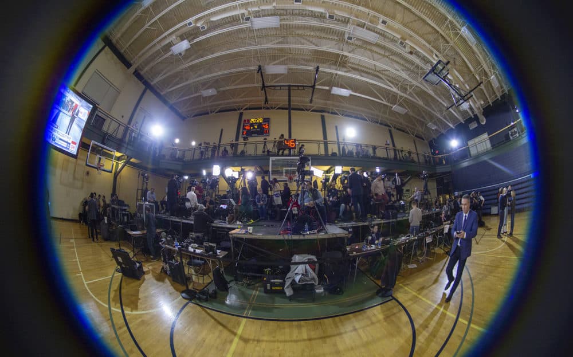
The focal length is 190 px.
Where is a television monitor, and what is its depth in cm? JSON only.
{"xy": [67, 121], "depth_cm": 251.4}
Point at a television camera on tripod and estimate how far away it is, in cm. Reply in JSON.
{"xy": [301, 196], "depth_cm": 454.3}
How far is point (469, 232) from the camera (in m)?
3.33
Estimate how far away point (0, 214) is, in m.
1.92
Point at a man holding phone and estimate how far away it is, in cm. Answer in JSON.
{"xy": [461, 243], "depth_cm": 335.9}
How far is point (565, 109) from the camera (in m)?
2.12
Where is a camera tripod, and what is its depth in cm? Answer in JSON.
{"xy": [301, 200], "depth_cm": 453.6}
